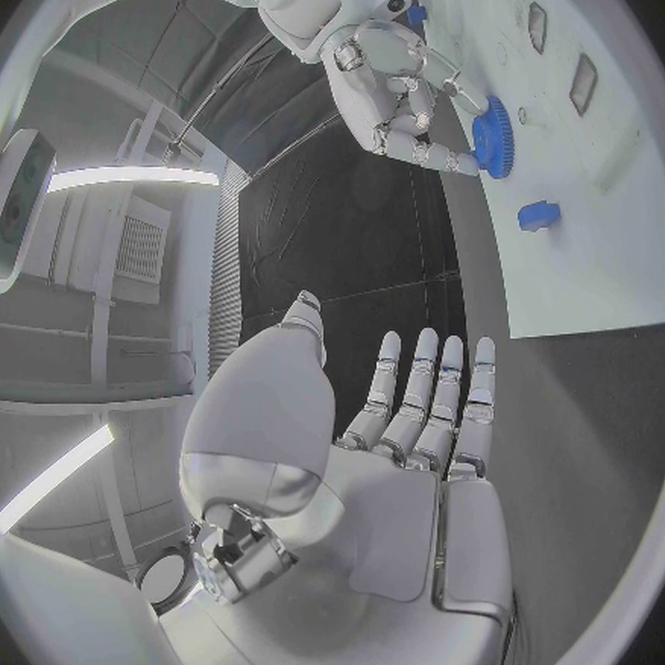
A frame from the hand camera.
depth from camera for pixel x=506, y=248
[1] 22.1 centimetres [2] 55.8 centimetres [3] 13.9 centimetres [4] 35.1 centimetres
3
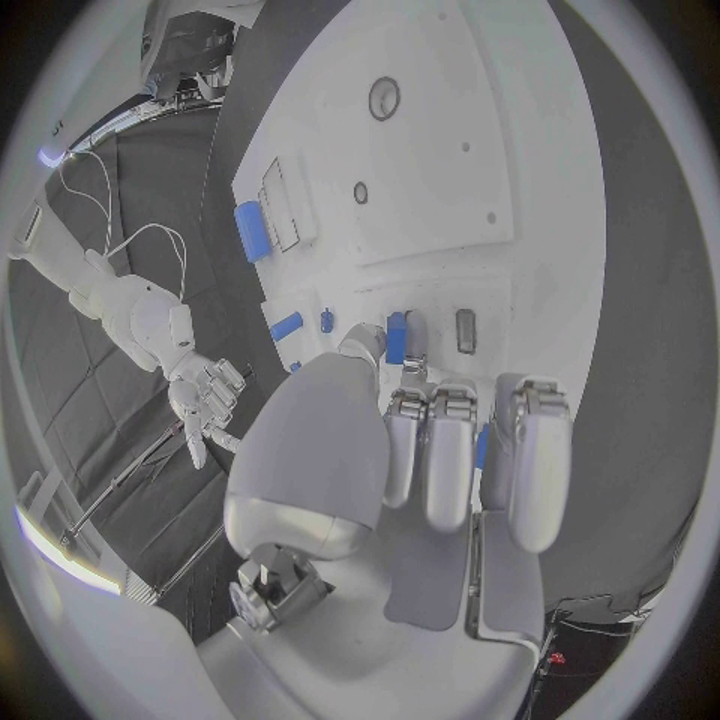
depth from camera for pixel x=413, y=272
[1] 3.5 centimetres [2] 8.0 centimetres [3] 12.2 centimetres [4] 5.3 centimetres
3
